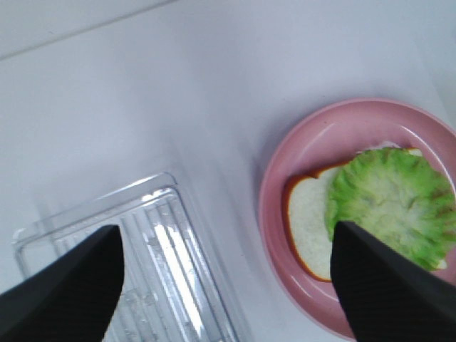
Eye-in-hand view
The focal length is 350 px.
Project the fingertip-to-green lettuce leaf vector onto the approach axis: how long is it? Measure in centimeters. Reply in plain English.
Estimated 17.4 cm.

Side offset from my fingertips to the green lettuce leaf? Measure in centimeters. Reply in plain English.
14.4 cm to the right, more or less.

